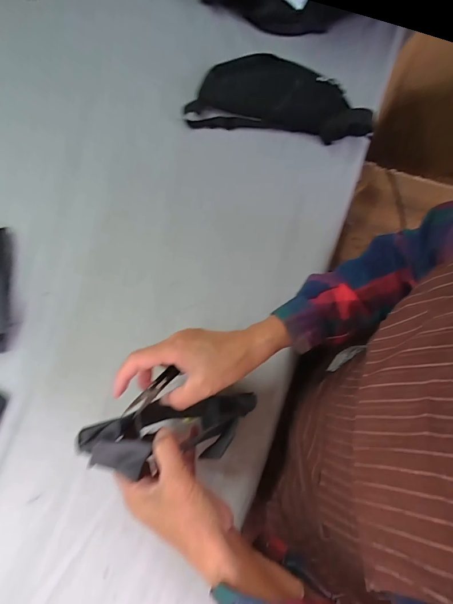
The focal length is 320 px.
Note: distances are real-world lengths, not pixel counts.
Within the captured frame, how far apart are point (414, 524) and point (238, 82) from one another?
0.631m

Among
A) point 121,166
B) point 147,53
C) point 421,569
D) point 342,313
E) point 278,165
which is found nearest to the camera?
point 421,569

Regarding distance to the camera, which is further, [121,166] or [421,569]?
[121,166]

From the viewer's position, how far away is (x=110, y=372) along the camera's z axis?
42.9 centimetres

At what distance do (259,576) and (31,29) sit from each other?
1259mm

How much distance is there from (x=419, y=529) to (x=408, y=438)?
0.049m

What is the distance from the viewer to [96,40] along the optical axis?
0.794 metres

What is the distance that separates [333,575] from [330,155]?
0.650 meters

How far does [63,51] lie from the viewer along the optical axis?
88.7cm

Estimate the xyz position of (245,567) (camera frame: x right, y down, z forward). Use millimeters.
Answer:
(14, 203, 246)

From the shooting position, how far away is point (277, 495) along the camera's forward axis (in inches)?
15.42

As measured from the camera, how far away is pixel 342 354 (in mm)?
443

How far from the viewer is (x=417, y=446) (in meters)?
0.196

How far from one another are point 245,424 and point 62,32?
1046 millimetres

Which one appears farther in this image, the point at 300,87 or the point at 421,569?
the point at 300,87

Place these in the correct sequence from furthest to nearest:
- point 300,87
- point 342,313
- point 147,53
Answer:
1. point 147,53
2. point 300,87
3. point 342,313

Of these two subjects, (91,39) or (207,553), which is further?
(91,39)

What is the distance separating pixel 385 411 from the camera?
0.767 feet

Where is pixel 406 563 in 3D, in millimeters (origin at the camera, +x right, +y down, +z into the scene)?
(103, 149, 184)

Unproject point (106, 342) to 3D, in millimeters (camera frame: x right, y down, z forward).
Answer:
(-167, 57, 446)

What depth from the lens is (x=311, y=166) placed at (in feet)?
2.134

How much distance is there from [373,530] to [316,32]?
0.974 m

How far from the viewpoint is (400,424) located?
21.7 cm
